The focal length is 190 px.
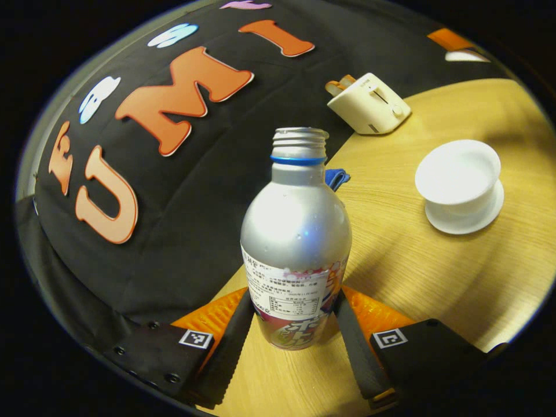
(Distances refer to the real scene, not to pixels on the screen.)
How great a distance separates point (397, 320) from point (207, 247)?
19.60 inches

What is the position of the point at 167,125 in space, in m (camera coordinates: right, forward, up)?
(-0.289, 0.368, 0.239)

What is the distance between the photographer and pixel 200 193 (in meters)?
0.445

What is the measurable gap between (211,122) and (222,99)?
0.255 ft

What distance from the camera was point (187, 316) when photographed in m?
0.085

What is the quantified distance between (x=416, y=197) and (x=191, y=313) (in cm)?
24.2

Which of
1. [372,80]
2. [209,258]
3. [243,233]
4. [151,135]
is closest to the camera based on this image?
[243,233]

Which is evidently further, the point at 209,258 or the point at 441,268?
the point at 209,258

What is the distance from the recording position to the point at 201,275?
50.3 cm

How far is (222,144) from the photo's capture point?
0.425m

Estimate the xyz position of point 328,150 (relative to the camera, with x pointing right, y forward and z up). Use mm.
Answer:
(149, 514, 196)

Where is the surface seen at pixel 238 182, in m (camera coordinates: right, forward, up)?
(-0.102, 0.464, 0.075)

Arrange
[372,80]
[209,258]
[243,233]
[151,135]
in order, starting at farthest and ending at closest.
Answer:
[209,258], [151,135], [372,80], [243,233]

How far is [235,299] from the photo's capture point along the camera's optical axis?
0.377ft

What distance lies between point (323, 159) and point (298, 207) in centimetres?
2.9

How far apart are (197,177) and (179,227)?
0.528 ft

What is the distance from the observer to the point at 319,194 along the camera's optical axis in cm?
8.4

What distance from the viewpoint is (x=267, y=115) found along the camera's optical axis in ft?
1.439

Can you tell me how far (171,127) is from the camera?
373mm

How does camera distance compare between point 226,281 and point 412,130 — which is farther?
point 226,281

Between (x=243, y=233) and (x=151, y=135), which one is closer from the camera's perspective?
(x=243, y=233)

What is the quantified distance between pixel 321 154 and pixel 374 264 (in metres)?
0.143

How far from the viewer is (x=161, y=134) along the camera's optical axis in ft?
1.218
